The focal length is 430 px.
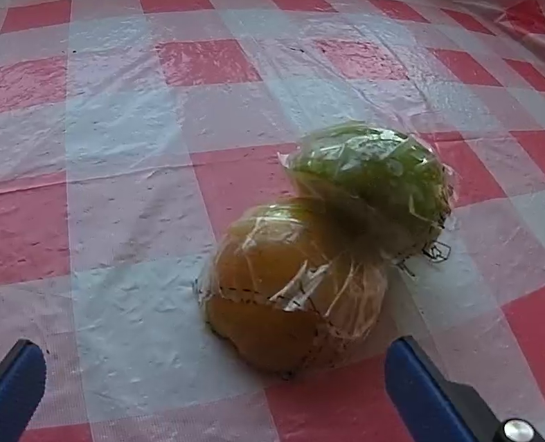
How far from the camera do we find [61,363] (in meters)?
0.122

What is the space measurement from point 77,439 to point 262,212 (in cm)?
9.5

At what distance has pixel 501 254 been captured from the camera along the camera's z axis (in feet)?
0.627

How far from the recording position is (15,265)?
14.0 cm

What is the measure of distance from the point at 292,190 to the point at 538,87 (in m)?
0.326

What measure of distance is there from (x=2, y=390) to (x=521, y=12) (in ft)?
1.979

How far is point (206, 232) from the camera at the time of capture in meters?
0.167

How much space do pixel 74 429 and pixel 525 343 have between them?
0.181m

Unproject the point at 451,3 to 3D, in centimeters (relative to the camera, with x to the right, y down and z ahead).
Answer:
(23.9, -27.7, 46.6)

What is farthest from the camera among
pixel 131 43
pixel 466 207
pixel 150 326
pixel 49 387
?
pixel 131 43

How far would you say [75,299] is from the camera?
13.7cm

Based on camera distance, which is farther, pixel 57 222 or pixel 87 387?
pixel 57 222

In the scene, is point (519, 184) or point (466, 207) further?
point (519, 184)

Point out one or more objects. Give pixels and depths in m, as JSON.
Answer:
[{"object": "green fruit", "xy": [371, 183], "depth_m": 0.124}, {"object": "orange fruit", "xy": [291, 283], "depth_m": 0.125}]

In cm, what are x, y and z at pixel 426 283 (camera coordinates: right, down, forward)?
(6.5, 2.6, 17.1)

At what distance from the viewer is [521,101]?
0.313 m

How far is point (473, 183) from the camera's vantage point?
0.221 meters

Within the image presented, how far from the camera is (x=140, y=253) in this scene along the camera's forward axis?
0.155 metres
